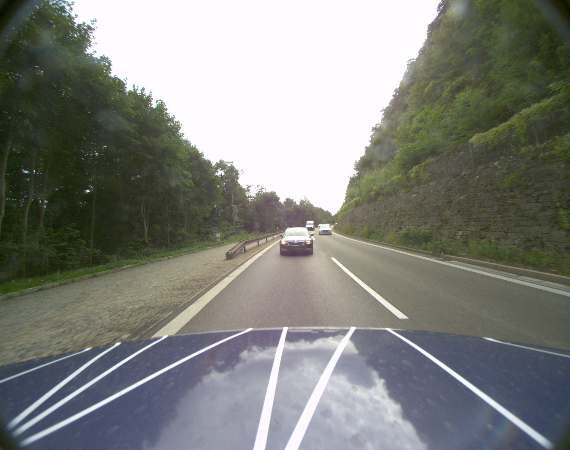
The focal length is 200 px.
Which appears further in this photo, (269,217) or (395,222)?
(269,217)

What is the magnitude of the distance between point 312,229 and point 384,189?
115ft

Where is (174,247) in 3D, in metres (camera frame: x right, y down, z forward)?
(-11.32, 2.02, 20.32)

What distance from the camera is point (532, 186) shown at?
6.54 m

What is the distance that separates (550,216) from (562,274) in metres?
1.87

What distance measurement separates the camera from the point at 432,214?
11.2 m

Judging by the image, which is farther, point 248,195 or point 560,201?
point 248,195

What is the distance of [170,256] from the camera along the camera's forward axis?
51.8 feet

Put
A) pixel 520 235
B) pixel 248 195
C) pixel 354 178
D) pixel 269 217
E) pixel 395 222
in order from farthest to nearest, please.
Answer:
pixel 248 195
pixel 269 217
pixel 354 178
pixel 395 222
pixel 520 235

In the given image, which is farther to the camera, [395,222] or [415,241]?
[395,222]

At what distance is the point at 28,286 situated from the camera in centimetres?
796

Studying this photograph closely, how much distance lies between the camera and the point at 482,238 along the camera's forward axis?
7873 mm

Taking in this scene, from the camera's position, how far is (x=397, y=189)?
17.1 metres

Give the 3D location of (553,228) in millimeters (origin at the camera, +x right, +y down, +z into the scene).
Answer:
(7700, 48, 5766)

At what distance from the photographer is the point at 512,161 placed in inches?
291

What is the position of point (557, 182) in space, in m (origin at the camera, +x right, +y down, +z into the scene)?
(8.06, -1.34, 5.95)

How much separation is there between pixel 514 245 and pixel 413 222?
6.16 m

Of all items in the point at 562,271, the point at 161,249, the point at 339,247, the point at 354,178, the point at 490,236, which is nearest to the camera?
the point at 562,271

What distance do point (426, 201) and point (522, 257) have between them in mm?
6546

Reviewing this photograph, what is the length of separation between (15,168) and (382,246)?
2138 centimetres

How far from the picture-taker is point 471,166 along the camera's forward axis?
9715 mm

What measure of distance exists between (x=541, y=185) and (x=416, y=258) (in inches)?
179

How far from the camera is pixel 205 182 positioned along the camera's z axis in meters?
25.3
